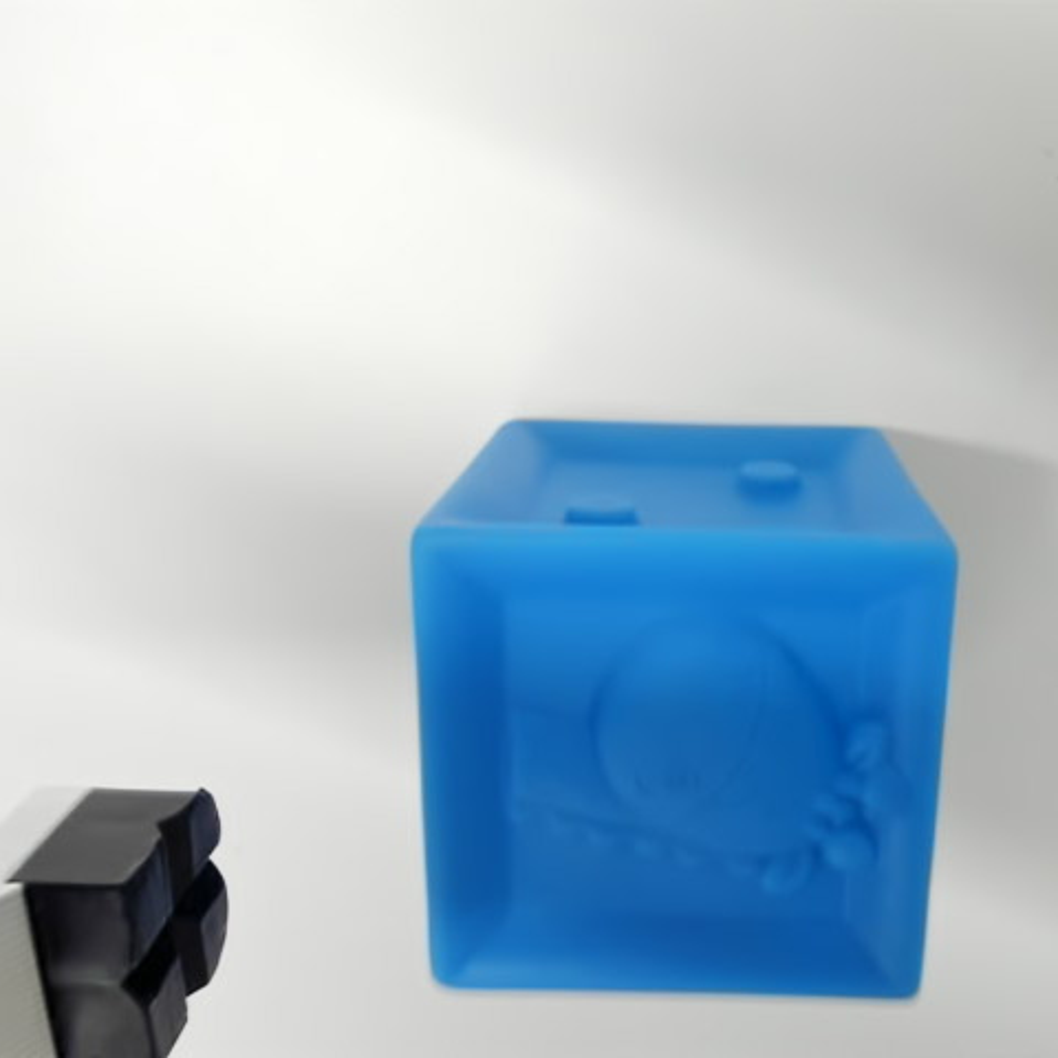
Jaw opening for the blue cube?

Roughly 5.4 cm.

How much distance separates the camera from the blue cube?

Roughly 11.4 cm.

